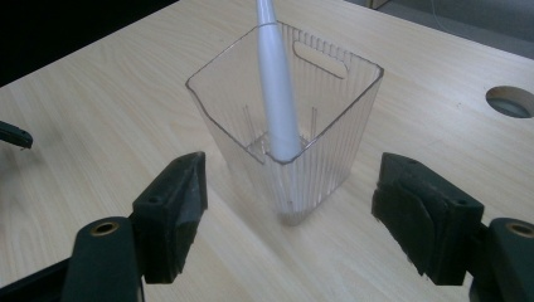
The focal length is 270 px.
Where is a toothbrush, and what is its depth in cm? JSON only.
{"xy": [275, 88], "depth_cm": 21.0}
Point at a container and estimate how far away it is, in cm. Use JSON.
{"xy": [333, 141], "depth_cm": 17.1}
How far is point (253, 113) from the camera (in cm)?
27.0
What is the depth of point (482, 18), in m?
1.283
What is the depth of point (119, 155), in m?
0.308
